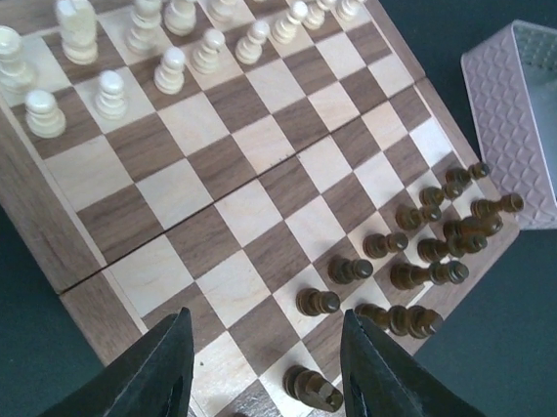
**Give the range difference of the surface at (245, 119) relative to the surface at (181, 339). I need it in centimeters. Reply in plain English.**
The depth gap between the surface at (181, 339) and the farther surface at (245, 119) is 14.2 cm.

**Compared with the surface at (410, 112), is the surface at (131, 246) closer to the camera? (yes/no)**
Yes

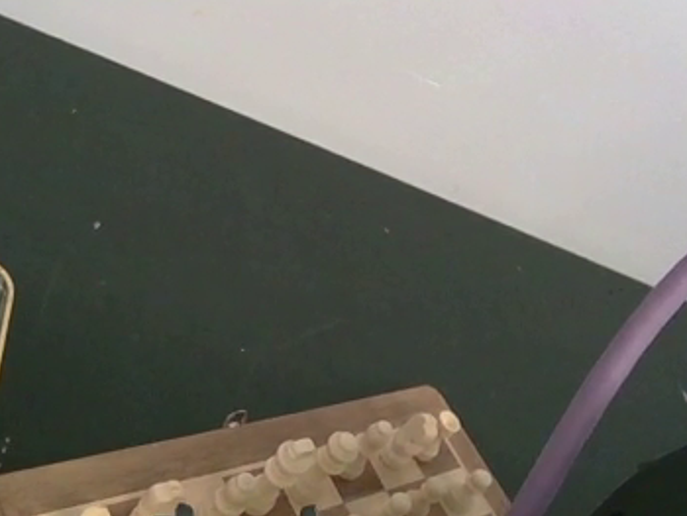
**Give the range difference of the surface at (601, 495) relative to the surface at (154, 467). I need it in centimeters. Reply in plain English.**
The depth gap between the surface at (154, 467) and the farther surface at (601, 495) is 19.3 cm.

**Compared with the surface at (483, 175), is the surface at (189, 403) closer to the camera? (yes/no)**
Yes

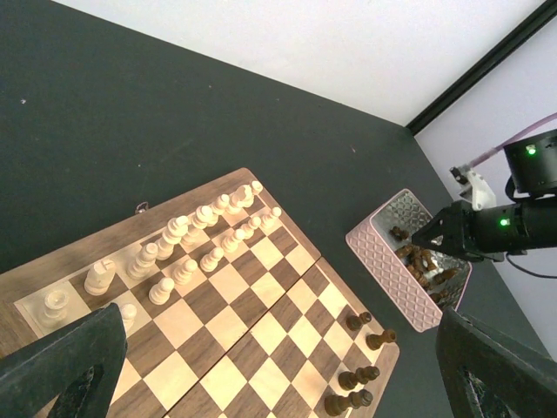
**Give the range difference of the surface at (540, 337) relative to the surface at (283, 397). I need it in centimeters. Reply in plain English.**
The depth gap between the surface at (283, 397) and the farther surface at (540, 337) is 41.3 cm.

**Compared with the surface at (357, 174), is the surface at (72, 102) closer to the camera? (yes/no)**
Yes

